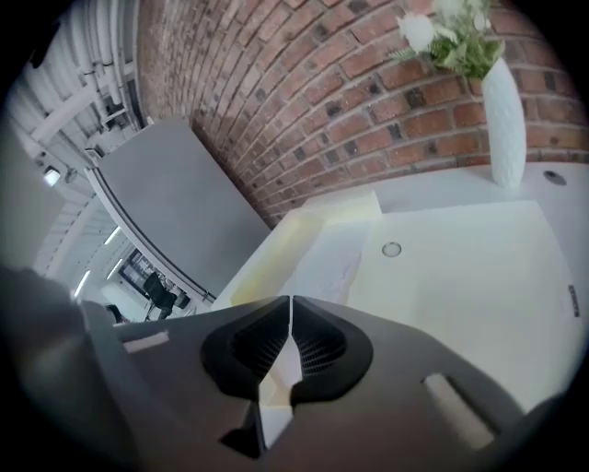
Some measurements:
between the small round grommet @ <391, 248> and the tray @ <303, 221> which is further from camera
The tray.
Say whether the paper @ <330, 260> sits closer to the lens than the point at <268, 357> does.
No.
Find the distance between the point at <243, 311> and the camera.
77 millimetres.
